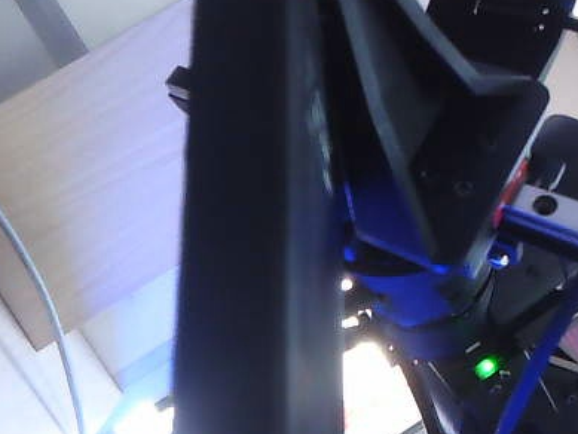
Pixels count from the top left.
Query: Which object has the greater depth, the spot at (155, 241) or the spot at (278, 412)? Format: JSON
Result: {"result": "spot at (155, 241)"}
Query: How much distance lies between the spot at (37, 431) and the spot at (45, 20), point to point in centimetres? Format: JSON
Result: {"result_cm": 41.2}
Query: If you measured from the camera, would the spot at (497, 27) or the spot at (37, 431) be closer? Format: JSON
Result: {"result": "spot at (497, 27)"}
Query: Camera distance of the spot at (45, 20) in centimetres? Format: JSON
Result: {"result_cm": 70.9}
